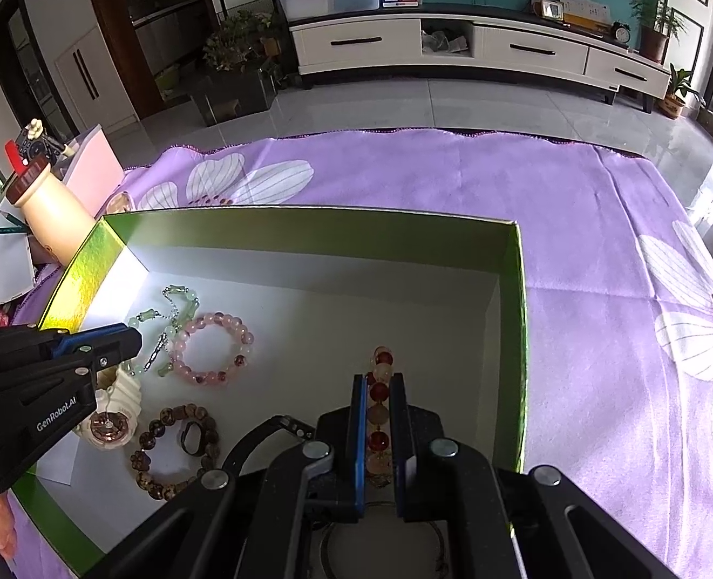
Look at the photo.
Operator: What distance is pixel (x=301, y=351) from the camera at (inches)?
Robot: 7.4 inches
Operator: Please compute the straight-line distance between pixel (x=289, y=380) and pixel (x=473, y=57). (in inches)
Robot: 64.4 inches
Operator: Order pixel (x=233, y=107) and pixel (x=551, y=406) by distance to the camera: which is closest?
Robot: pixel (x=551, y=406)
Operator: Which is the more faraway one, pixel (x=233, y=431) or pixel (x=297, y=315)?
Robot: pixel (x=297, y=315)
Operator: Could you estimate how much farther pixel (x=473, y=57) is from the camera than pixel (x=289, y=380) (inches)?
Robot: 40.5 inches
